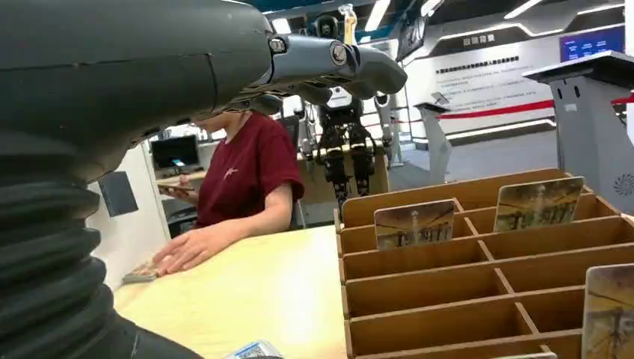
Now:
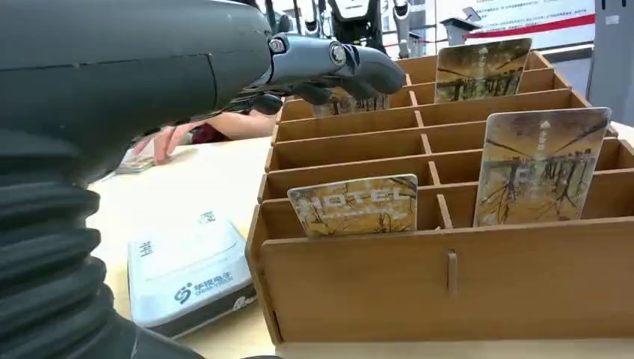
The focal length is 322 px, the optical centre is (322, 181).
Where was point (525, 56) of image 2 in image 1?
[579, 191]
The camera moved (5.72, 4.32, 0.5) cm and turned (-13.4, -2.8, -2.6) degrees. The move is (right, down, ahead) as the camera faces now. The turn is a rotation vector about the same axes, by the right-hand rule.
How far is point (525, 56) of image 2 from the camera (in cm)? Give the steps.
In image 1: (579, 191)
Lens distortion: small
Corrected for the turn = (579, 191) rotated by (13.4, 2.8, 2.6) degrees = (611, 126)
Parallax in x = 611 − 525 = 86 px
Pixels from centre = 611 − 322 = 289 px
Depth = (focal length × move right − pixels from centre × move ahead) ÷ parallax = (322 × 5.72 − 289 × 0.5) ÷ 86 = (1841.84 − 144.5) ÷ 86 = 1697.34 ÷ 86 = 19.7 cm
